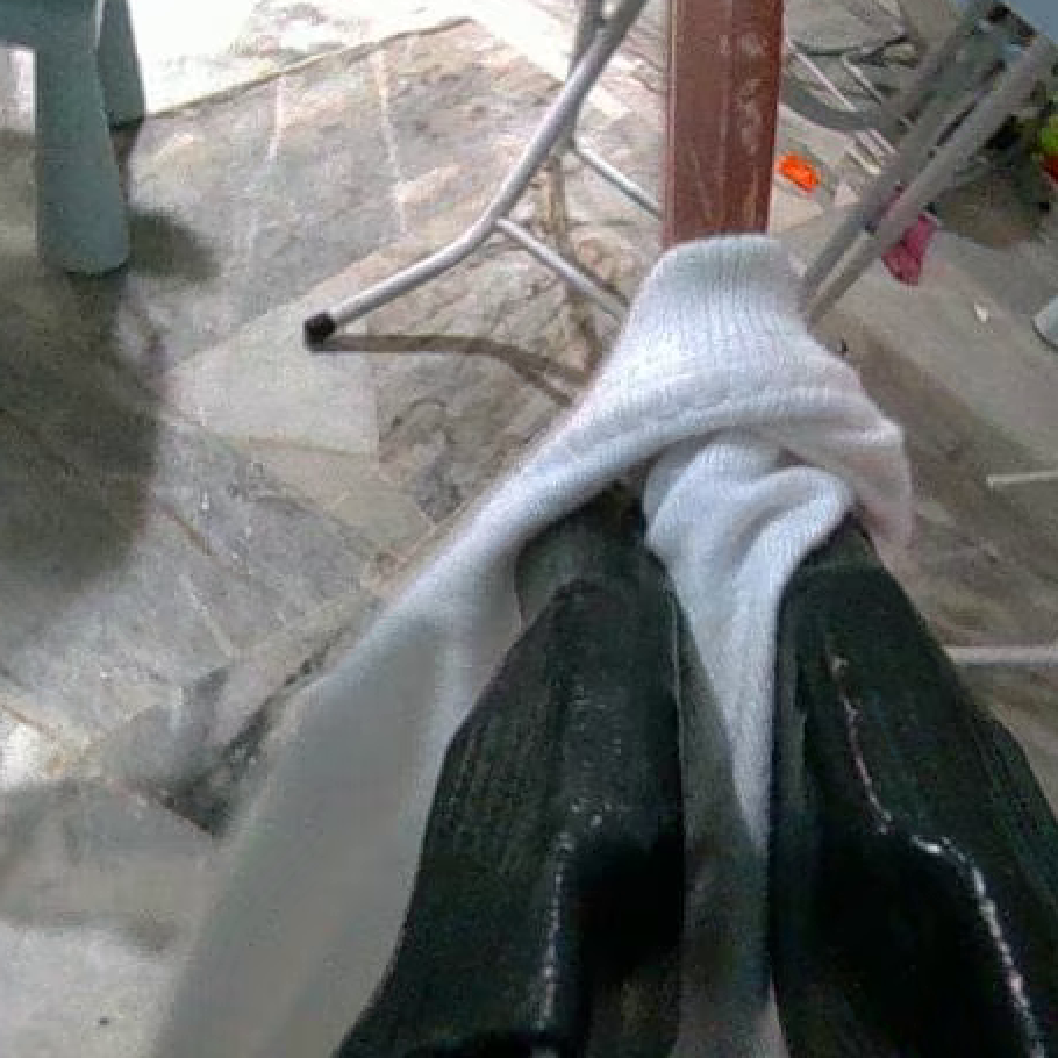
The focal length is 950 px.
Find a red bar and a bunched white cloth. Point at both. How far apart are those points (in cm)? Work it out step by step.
Red bar: pixel (724, 82), depth ≈ 10.3 cm
Bunched white cloth: pixel (742, 396), depth ≈ 8.4 cm
Gap across the image ≈ 3.6 cm
Depth gap = 10.3 - 8.4 = 1.9 cm
Distance = √(gap across the image² + depth gap²) = √(3.6² + 1.9²) = 4.1 cm
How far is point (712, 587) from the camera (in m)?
0.077
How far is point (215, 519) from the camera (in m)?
0.898
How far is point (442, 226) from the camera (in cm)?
122.0
